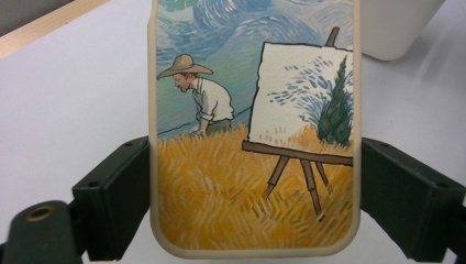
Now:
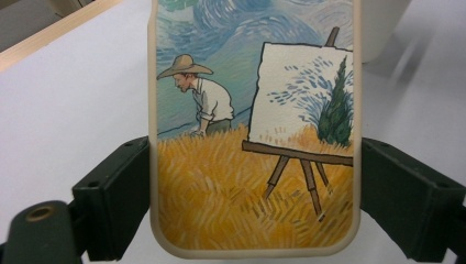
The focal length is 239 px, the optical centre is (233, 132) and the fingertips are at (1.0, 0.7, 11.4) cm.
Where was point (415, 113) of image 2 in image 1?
[440, 113]
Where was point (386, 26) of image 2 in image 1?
[411, 27]
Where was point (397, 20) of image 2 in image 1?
[427, 20]
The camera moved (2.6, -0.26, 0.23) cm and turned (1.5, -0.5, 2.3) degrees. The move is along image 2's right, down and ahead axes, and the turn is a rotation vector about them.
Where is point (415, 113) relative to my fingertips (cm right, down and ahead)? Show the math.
In image 1: (440, 113)
Lens distortion: small
Without the rotation = (440, 113) rotated by (-1.5, 0.5, -2.3) degrees = (442, 111)
Shift in x = 442 - 415 = 27 px
Pixels from centre = 442 - 233 = 209 px
Depth = (focal length * move right - pixels from centre * move ahead) / shift = (239 * 2.6 - 209 * 0.23) / 27 = (621.4 - 48.07) / 27 = 573.33 / 27 = 21.2 cm
Right of the camera: about 16.4 cm
Down from the camera: about -1.7 cm
From the fingertips = (right, down, depth) - fingertips = (16.4, -1.7, 21.2) - (1.0, 0.7, 11.4) = (15.4, -2.4, 9.8) cm
Would the fingertips close on that exact spot? no
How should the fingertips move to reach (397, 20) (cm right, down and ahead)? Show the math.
In image 1: (427, 20)
Lens distortion: small
Without the rotation = (427, 20) rotated by (-1.5, 0.5, -2.3) degrees = (424, 19)
Shift in x = 424 - 397 = 27 px
Pixels from centre = 424 - 233 = 191 px
Depth = (focal length * move right - pixels from centre * move ahead) / shift = (239 * 2.6 - 191 * 0.23) / 27 = (621.4 - 43.93) / 27 = 577.47 / 27 = 21.4 cm
Right of the camera: about 14.9 cm
Down from the camera: about -10.1 cm
From the fingertips = (right, down, depth) - fingertips = (14.9, -10.1, 21.4) - (1.0, 0.7, 11.4) = (13.9, -10.8, 10.0) cm
Would the fingertips close on that exact spot? no
